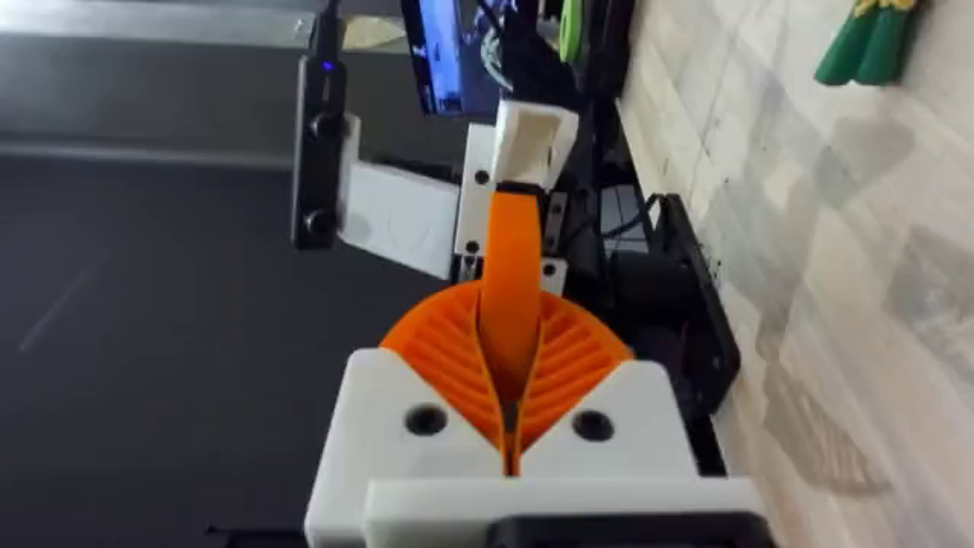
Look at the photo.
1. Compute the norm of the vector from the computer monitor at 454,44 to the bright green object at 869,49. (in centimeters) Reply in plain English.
The distance of the computer monitor at 454,44 from the bright green object at 869,49 is about 144.8 centimeters.
